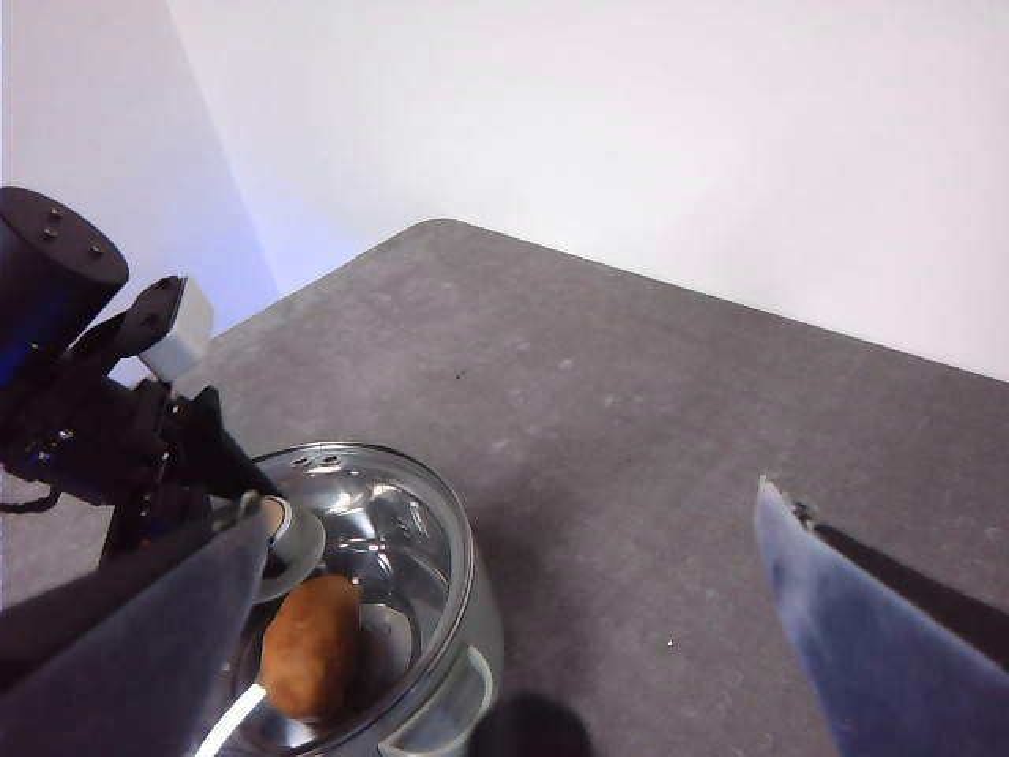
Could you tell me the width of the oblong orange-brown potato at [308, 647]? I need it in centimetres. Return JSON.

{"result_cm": 6}

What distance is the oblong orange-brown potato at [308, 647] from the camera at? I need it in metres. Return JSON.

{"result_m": 0.44}

